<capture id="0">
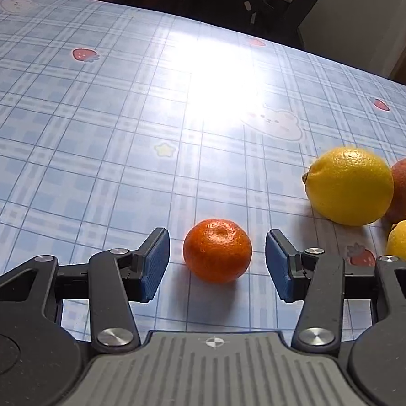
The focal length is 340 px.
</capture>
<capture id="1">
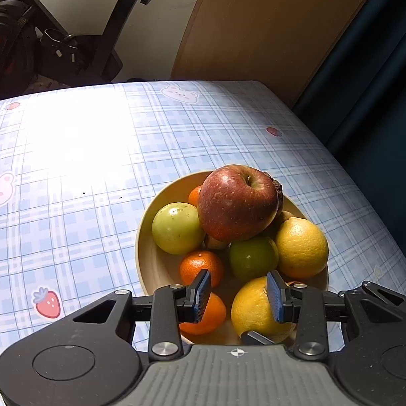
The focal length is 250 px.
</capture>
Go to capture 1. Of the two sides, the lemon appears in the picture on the right.
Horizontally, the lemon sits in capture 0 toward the right.
